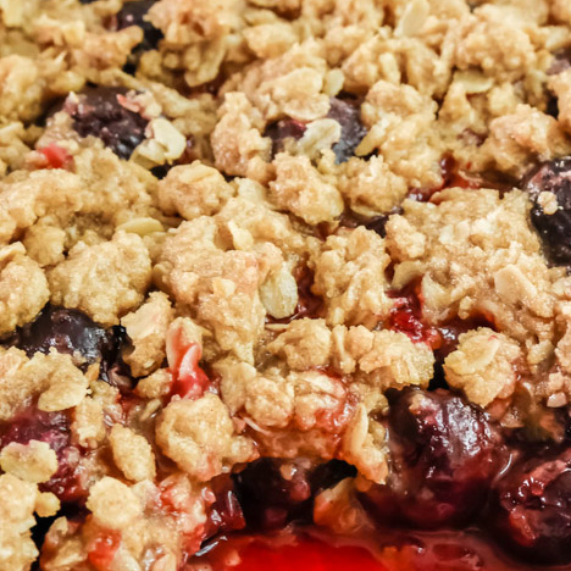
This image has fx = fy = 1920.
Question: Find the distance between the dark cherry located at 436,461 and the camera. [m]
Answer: approx. 0.303 m

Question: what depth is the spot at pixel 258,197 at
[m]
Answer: approx. 0.318 m

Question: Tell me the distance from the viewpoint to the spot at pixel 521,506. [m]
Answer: approx. 0.304 m

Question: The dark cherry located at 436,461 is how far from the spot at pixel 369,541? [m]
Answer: approx. 0.023 m

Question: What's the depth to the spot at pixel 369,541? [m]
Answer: approx. 0.318 m

